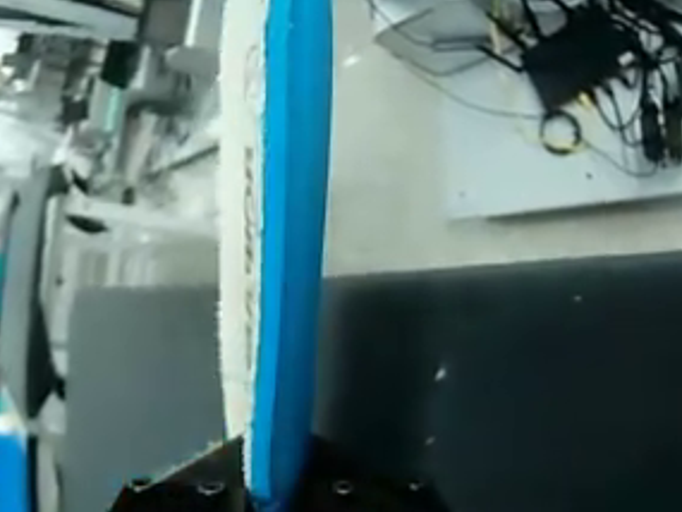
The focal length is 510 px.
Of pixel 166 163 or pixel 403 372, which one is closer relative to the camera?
pixel 403 372

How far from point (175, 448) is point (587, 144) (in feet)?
2.593

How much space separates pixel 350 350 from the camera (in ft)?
0.799

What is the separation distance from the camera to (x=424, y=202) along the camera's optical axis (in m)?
1.172

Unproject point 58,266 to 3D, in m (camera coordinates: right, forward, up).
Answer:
(-0.746, 1.197, -0.028)

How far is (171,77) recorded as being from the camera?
2.202m

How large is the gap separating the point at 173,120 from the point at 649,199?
206.8 centimetres

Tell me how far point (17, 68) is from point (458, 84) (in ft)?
11.226

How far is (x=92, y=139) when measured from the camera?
3.104 meters

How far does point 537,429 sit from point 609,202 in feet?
2.416

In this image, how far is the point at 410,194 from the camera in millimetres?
1209

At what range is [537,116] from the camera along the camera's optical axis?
0.880 meters

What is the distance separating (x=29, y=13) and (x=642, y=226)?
2222 mm

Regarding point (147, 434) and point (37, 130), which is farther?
point (37, 130)

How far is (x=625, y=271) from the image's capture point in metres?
0.153

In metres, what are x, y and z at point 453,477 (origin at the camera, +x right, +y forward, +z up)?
(0.047, 0.188, -0.088)

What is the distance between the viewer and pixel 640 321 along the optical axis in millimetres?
145

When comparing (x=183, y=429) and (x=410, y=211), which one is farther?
(x=410, y=211)

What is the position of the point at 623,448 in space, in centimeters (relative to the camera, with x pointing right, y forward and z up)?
(9.5, 14.1, -6.2)

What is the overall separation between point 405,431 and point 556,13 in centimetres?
87.4

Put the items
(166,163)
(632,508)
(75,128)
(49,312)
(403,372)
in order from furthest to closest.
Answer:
(75,128)
(166,163)
(49,312)
(403,372)
(632,508)

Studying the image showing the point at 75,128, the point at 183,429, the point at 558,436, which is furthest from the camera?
the point at 75,128

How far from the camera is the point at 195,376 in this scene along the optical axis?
35.9 centimetres
